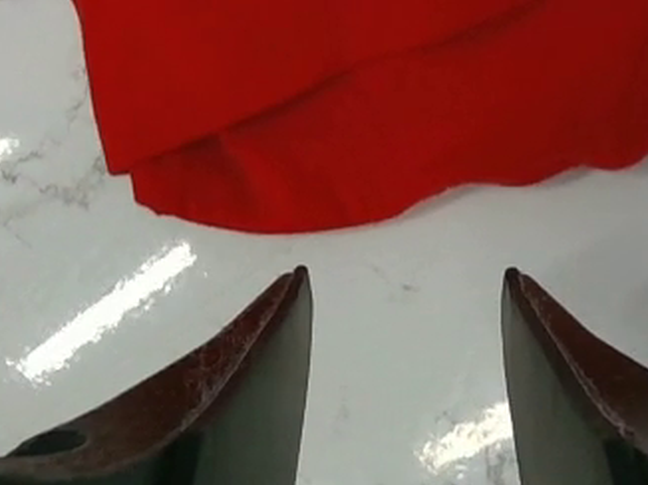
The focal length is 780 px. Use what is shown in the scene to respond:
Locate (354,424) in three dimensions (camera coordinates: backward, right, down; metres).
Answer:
(-0.232, 0.010, 0.053)

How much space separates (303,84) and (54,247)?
0.424 ft

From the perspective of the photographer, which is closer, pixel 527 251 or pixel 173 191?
pixel 527 251

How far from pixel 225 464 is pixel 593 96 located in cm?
11.8

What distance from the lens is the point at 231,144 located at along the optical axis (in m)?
0.231

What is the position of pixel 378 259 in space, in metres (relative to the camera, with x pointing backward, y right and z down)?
(-0.219, 0.016, 0.005)

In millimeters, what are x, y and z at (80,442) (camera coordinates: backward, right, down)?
(-79, -23, 19)

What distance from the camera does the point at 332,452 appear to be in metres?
0.238

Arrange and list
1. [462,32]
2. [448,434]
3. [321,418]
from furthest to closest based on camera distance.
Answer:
[321,418]
[448,434]
[462,32]

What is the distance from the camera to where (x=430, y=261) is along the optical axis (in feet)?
0.691

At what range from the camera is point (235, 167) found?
233mm

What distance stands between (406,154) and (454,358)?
57 millimetres

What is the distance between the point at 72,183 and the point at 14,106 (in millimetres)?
39

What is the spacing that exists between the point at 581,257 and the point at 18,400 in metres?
0.226

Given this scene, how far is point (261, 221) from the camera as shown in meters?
0.228

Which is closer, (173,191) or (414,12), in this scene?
(414,12)

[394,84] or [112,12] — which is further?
[112,12]

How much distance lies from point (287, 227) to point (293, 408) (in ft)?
0.334

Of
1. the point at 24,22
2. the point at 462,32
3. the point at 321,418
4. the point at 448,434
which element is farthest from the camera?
the point at 24,22

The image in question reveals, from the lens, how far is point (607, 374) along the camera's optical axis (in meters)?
0.093

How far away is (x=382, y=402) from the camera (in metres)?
0.225

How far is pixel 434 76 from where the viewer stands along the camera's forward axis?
186 mm

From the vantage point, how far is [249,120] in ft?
0.737
